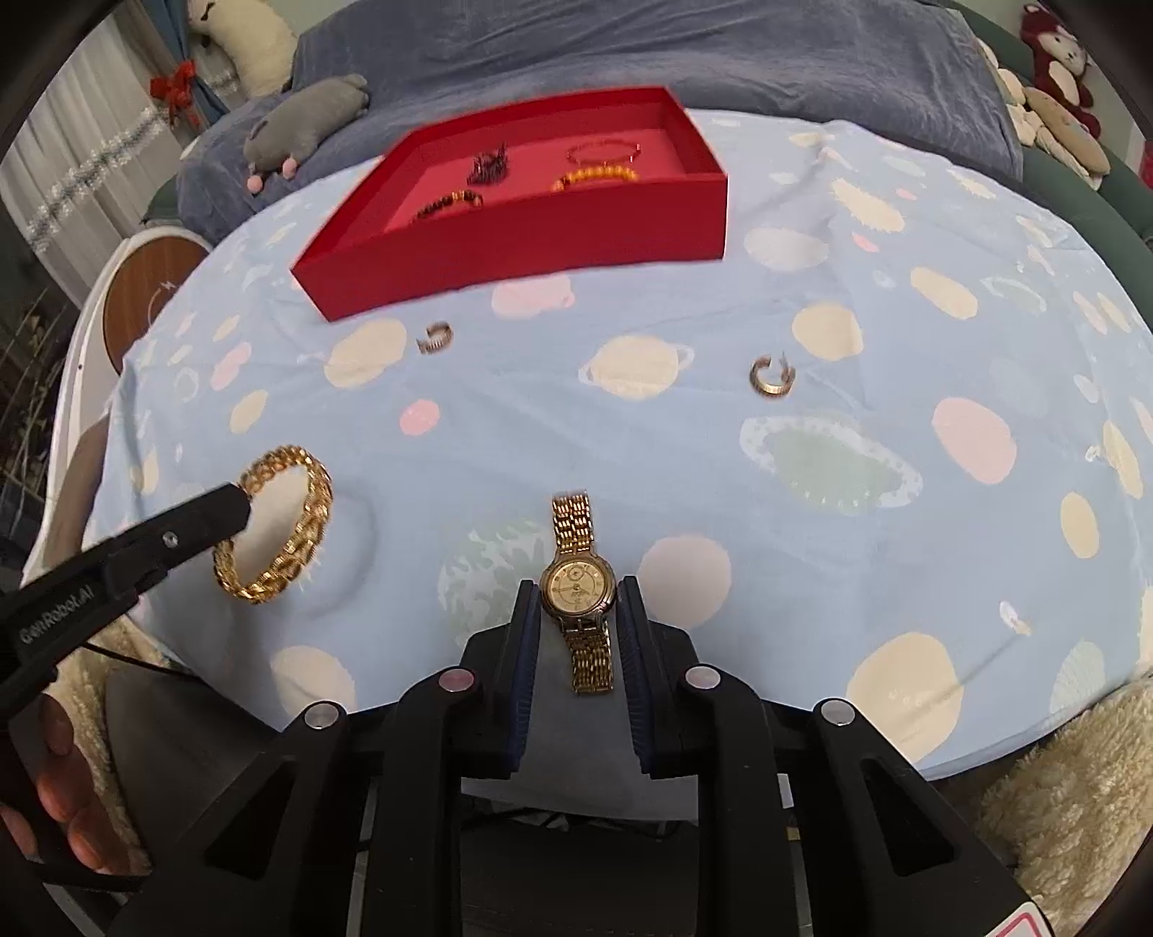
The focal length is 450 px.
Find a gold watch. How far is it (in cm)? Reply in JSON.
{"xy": [578, 584], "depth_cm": 12.3}
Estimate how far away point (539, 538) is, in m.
0.15
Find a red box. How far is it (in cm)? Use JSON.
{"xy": [370, 258], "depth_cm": 19.9}
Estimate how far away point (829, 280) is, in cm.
18.0
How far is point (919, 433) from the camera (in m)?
0.14
